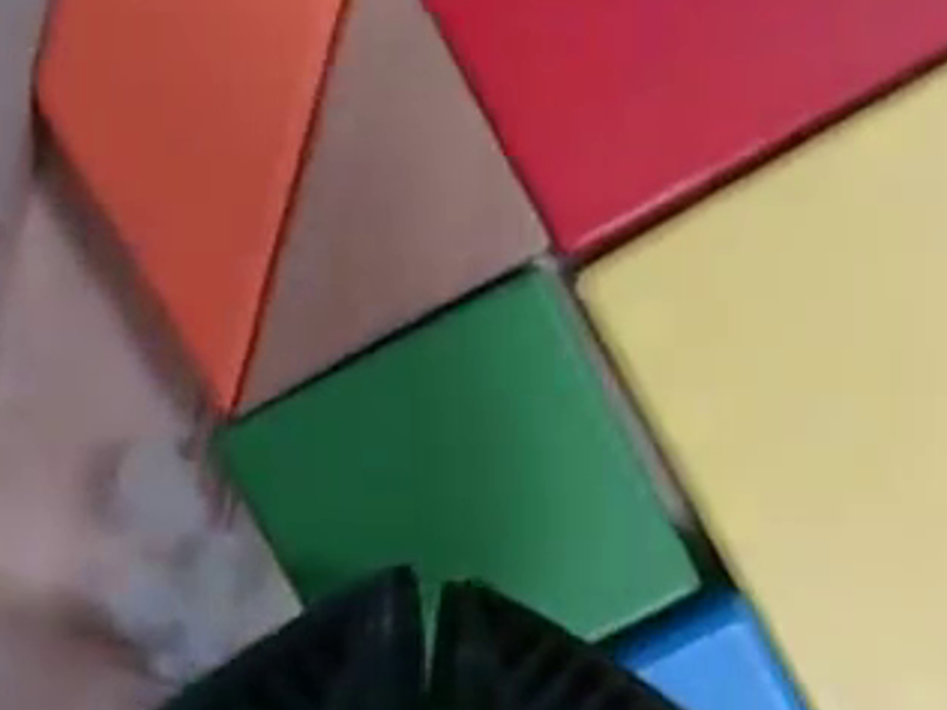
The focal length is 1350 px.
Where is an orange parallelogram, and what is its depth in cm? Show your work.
Location: (193, 28)
Opposite edges: (50, 22), (324, 87)
Apparent size = sqrt((324 - 50)^2 + (87 - 22)^2) = 282 px
Real size: about 2.4 cm
Depth = focal length * real size / apparent size = 1350 * 2.4 / 282 = 11.5 cm
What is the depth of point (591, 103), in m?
0.121
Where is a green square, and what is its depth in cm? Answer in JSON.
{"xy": [457, 462], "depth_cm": 12.5}
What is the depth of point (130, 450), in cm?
13.1
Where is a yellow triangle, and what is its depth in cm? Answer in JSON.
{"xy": [921, 322], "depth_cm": 12.4}
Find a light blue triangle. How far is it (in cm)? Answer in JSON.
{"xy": [759, 702], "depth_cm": 12.8}
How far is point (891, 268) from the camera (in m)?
0.123
